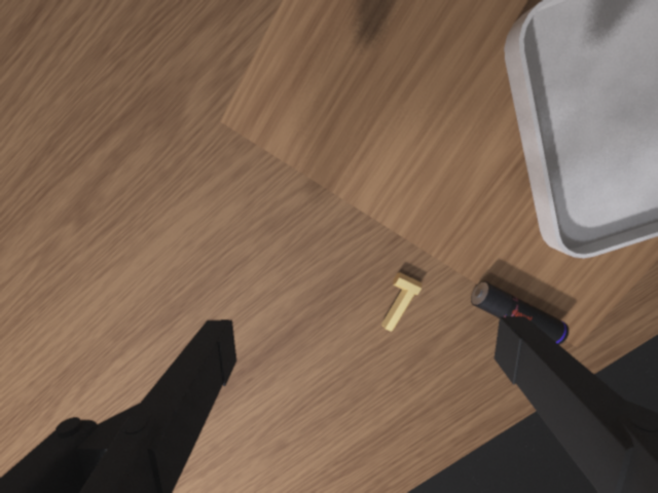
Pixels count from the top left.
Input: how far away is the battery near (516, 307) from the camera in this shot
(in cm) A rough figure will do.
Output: around 23 cm
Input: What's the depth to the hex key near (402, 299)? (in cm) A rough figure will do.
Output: around 24 cm
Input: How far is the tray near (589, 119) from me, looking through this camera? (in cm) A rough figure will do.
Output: around 21 cm
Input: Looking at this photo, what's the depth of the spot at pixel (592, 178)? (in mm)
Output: around 219 mm
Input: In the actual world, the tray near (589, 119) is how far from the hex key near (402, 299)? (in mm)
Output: around 158 mm
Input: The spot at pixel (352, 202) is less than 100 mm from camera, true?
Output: nope
